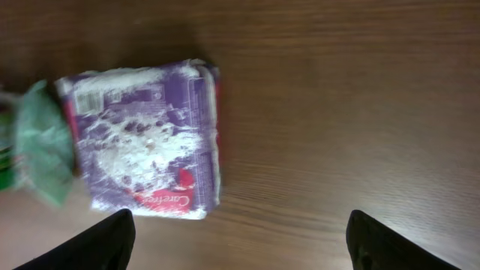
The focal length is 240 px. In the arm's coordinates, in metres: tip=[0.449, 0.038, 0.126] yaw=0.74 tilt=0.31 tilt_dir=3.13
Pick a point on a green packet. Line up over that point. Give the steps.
Green packet: at (43, 142)
Going straight down, the gripper lands at: (272, 141)
Offset right in the picture ≈ -0.224 m
Offset up in the picture ≈ -0.005 m
Picture right, in the arm's axes = (cos(yaw), sin(yaw)) = (cos(0.74), sin(0.74)) = (0.738, 0.674)
Picture up, in the arm's axes = (-sin(yaw), cos(yaw)) = (-0.674, 0.738)
Move = offset right × picture right + offset up × picture up = -0.224 × (0.738, 0.674) + (-0.005) × (-0.674, 0.738) = (-0.162, -0.155) m
Goal = tip + move = (0.449, 0.038) + (-0.162, -0.155) = (0.287, -0.117) m
Distance to move = √((-0.162)² + (-0.155)²) = 0.224 m
Lined up before moving (within 0.02 m)? 0.224 ≥ 0.02, so no
